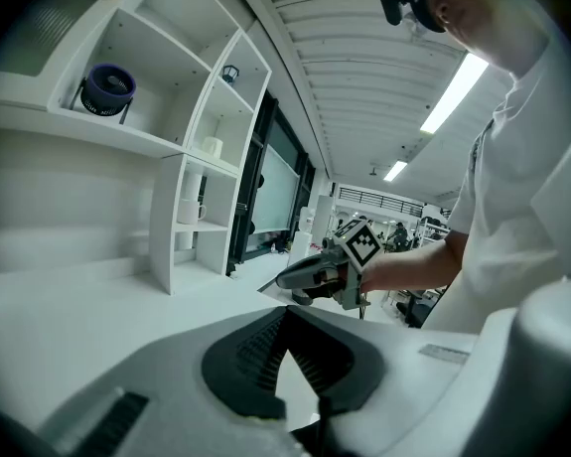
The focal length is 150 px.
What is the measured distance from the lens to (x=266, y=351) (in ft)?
0.244

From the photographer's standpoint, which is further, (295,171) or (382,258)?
(295,171)

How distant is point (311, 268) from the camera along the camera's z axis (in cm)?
25.7

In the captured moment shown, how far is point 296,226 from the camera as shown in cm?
366.9

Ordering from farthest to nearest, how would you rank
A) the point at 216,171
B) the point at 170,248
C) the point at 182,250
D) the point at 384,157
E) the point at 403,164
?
the point at 384,157 → the point at 403,164 → the point at 182,250 → the point at 216,171 → the point at 170,248

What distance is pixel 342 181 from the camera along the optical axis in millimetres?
4964

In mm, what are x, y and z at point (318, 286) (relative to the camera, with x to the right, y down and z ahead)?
(59, 103, 251)

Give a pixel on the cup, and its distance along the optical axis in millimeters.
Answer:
(189,211), 523 millimeters

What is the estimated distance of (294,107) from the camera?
1922mm

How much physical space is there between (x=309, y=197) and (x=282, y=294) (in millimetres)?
3044

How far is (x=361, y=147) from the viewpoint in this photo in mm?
2898

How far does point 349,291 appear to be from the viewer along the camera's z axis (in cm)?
25.0

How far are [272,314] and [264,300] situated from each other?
571mm

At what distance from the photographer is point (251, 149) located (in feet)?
5.529

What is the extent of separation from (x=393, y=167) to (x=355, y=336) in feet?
11.970

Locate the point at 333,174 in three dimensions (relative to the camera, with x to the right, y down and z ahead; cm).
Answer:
(166.3, -189.5, 498.4)

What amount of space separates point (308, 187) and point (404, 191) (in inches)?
128.35

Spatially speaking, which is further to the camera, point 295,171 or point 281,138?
point 295,171
